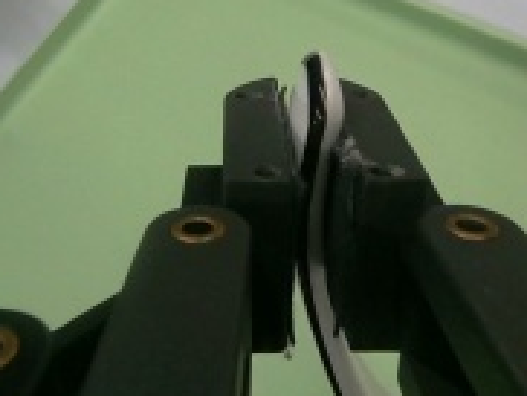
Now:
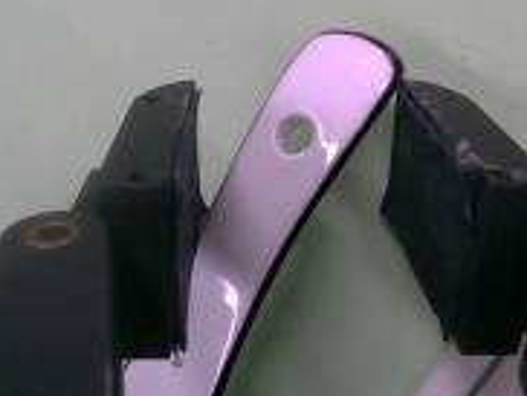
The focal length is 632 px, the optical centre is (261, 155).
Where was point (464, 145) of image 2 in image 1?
on the gripper
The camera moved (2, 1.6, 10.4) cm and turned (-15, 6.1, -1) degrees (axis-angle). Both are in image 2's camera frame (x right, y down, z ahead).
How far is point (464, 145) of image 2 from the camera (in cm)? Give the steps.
Same point in image 1: it moves with the camera, so can't triangulate
Depth by eye ≈ 7.8 cm
